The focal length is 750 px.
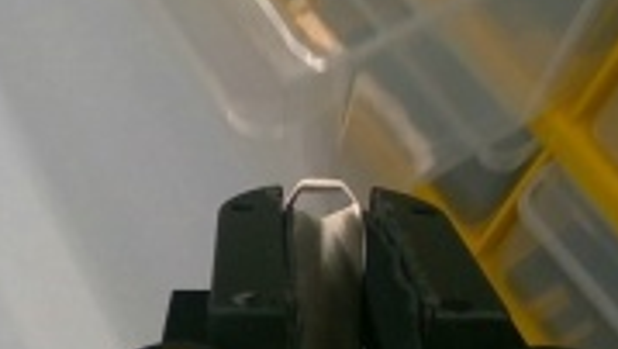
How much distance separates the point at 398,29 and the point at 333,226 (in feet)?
0.12

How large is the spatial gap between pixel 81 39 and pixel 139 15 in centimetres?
3.1

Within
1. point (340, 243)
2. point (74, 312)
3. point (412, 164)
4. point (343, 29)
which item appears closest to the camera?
point (340, 243)

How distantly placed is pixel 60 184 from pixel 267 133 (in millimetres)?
241

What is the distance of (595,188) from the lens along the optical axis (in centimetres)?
19.6

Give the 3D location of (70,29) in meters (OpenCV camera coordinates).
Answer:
(-0.115, -0.070, 0.354)

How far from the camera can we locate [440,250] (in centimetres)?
8.5

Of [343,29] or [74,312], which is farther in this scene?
[343,29]

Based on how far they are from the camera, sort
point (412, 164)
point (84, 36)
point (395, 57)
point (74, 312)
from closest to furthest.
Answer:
1. point (395, 57)
2. point (412, 164)
3. point (74, 312)
4. point (84, 36)

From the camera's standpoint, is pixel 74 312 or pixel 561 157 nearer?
pixel 561 157

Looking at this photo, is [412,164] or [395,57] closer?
[395,57]

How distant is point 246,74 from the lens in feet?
0.39

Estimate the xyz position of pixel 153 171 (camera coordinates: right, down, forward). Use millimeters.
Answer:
(-68, -2, 323)

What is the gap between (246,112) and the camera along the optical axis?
0.343ft

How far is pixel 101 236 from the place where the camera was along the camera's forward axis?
12.06 inches

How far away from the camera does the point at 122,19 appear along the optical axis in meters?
0.36

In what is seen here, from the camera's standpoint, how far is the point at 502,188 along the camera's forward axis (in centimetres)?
26.3

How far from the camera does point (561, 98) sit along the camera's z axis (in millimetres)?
191

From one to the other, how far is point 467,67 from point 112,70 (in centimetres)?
23.7

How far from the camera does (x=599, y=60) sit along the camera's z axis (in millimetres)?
180

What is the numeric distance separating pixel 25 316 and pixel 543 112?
20.7 centimetres

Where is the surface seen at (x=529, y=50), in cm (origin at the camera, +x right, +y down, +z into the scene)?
(4.4, -2.5, 15.4)

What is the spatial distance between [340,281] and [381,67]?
4.3 cm
